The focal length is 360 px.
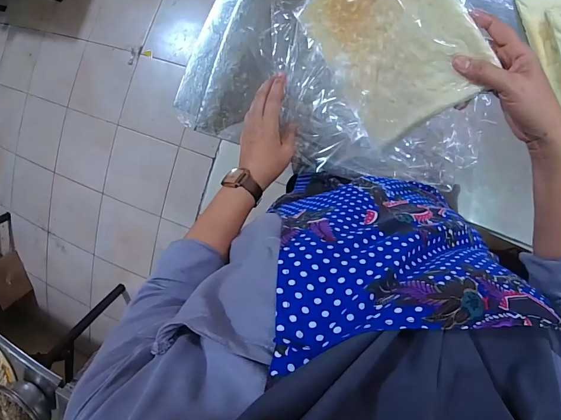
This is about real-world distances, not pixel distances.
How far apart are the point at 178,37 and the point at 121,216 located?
793mm

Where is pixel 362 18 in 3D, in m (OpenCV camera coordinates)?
(0.091, -0.232, 0.387)

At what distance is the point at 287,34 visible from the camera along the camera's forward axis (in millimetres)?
525

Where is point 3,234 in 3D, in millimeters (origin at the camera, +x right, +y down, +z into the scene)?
(-1549, 127, 1568)

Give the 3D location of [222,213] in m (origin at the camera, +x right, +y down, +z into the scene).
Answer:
(-0.075, 0.005, 0.461)

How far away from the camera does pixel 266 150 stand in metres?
0.482

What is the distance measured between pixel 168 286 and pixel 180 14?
1277 mm

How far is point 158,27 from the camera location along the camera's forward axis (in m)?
1.272

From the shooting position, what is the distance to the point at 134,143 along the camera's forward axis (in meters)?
1.392

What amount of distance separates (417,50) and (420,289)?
23.6cm

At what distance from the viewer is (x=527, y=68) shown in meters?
0.239

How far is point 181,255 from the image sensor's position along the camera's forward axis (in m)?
0.422

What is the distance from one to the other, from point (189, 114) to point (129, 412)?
0.503m

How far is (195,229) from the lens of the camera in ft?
1.488

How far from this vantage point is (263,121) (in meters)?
0.483

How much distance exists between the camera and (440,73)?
0.991ft

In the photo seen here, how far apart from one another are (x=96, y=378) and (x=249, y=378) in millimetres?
113
